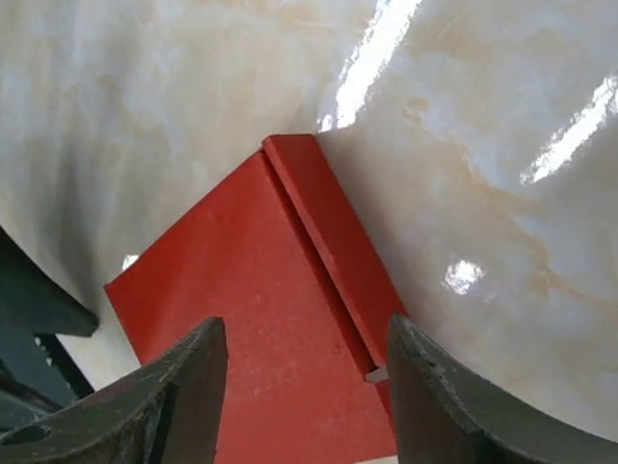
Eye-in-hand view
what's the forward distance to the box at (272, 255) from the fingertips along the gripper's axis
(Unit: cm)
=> 3.7 cm.
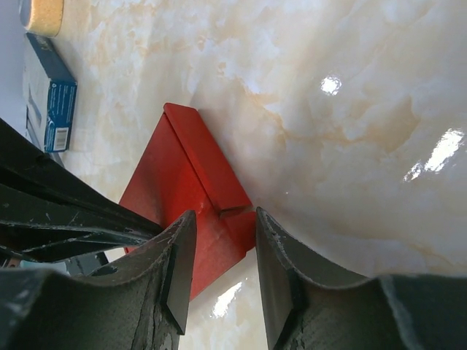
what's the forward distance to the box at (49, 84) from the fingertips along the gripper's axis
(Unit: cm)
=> 24.8 cm.
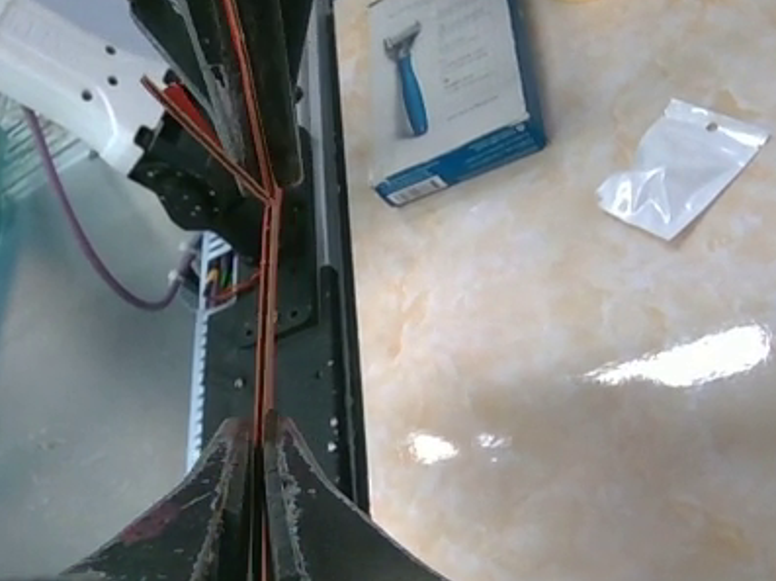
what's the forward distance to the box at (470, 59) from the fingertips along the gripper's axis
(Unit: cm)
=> 39.2 cm.
